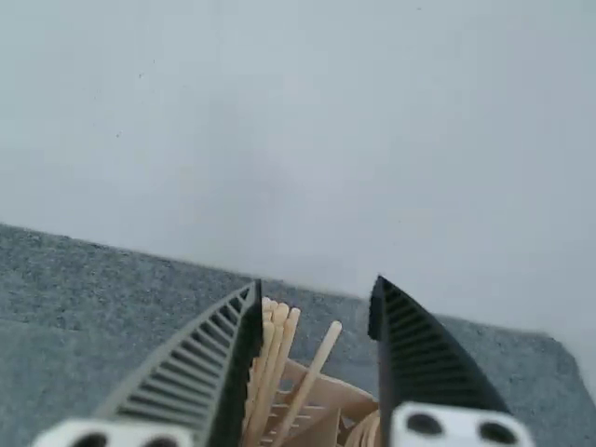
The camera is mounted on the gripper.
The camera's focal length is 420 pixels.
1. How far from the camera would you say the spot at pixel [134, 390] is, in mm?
84 mm.
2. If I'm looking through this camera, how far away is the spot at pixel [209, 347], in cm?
9.7 cm.
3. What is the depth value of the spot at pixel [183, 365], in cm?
9.1 cm.
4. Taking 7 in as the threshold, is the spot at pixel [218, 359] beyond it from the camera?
No.
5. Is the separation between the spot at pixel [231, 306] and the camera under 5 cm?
No.
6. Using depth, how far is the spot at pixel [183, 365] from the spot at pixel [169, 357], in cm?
0.4 cm.
